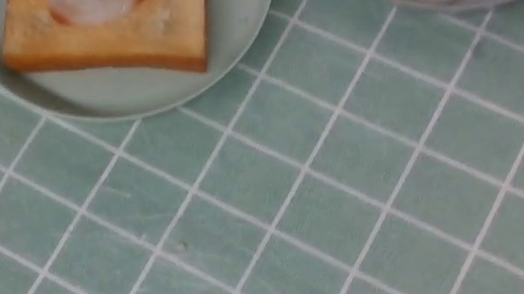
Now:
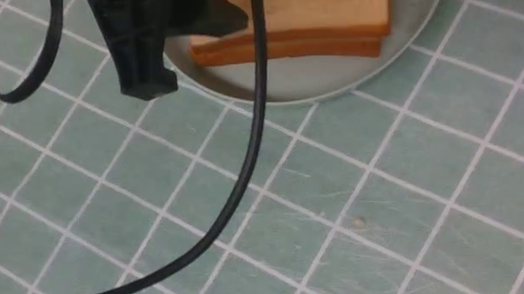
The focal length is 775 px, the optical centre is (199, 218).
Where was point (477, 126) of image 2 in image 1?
[298, 151]
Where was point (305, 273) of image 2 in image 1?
out of view
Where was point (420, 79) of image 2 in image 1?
[245, 100]
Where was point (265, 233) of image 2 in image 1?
[83, 257]
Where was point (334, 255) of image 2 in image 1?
[154, 281]
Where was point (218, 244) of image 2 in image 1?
[32, 267]
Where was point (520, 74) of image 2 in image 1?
[340, 100]
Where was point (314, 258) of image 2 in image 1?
[134, 284]
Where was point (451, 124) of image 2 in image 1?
[274, 147]
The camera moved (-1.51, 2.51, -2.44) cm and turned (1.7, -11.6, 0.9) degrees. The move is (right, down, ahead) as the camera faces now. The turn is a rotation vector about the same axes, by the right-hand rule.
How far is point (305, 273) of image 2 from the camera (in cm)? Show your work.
Match in image 1: out of view, so can't triangulate
Estimated depth ≈ 43.6 cm
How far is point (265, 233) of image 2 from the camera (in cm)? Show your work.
Match in image 1: (83, 257)
Lens distortion: small
Corrected for the turn = (83, 257) rotated by (-1.7, 11.6, -0.9) degrees = (242, 280)
Disparity in y = 280 − 233 = 47 px
Pixels from centre = 280 − 218 = 62 px
Depth = (focal length × move down − pixels from centre × move ahead) / disparity = (775 × 2.51 − 62 × (-2.44)) / 47 = (1945.25 − (-151.28)) / 47 = 2096.53 / 47 = 44.6 cm
